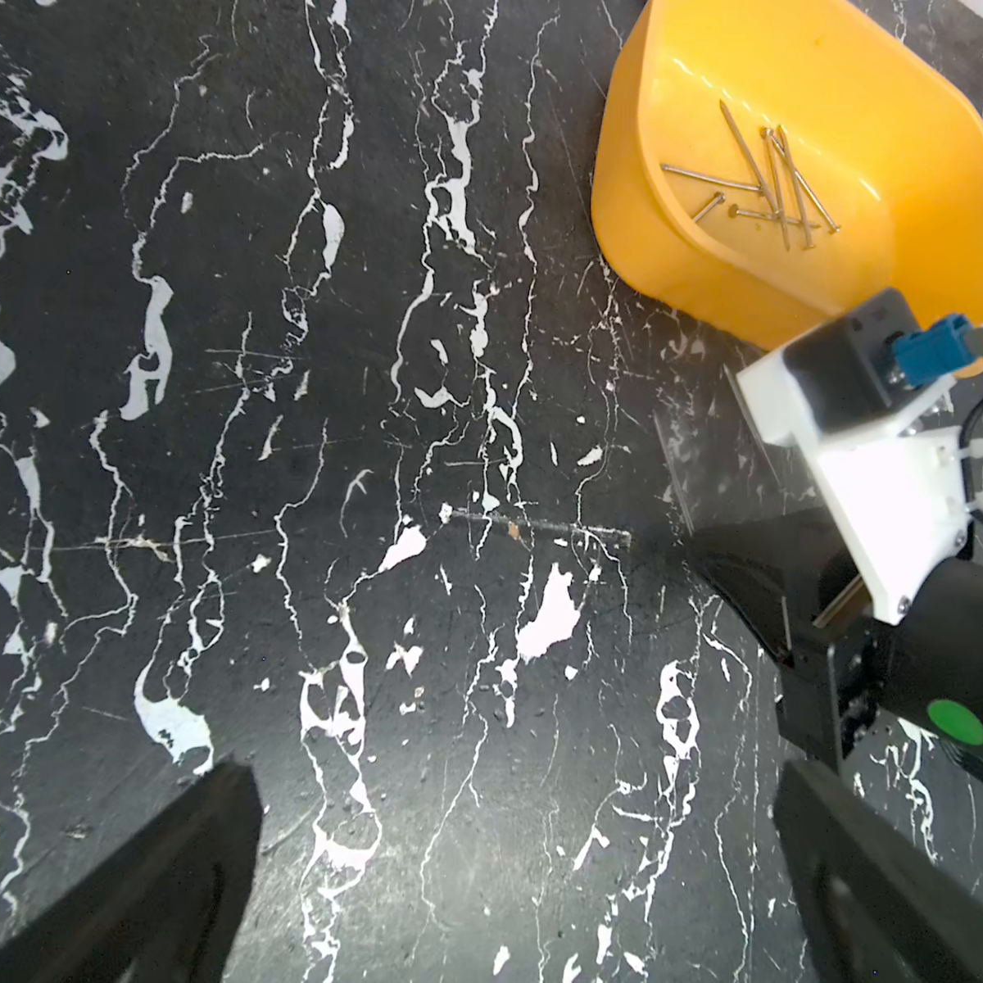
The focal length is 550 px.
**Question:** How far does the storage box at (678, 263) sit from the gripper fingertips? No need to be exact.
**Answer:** 22 cm

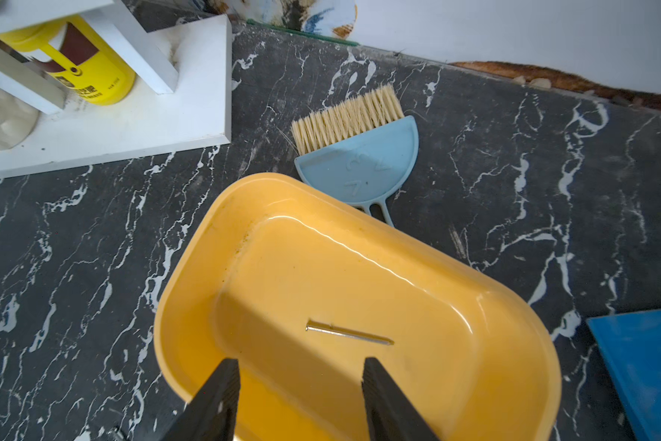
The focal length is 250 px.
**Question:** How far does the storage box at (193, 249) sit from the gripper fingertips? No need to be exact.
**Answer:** 13 cm

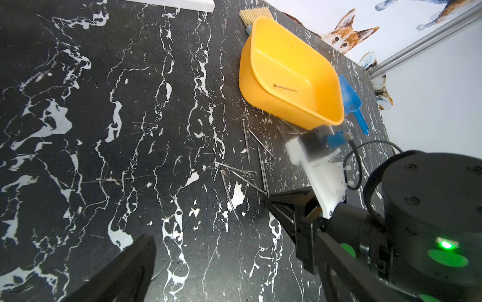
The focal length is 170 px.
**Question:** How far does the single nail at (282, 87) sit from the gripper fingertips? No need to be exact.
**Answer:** 35 cm

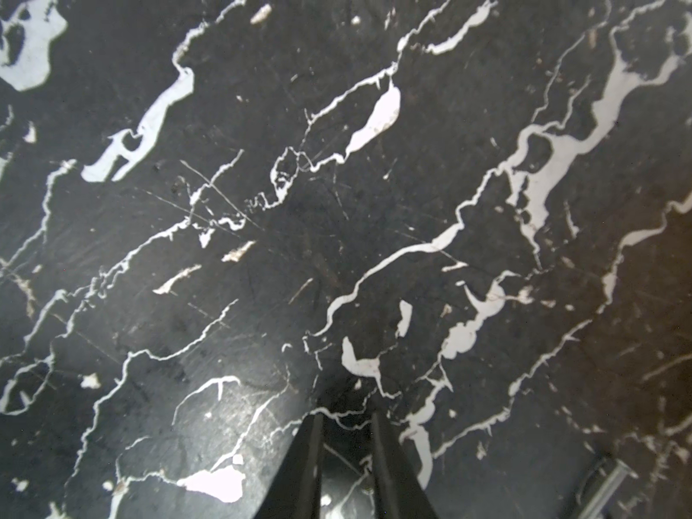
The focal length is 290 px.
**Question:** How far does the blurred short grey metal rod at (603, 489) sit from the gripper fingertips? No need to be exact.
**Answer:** 8 cm

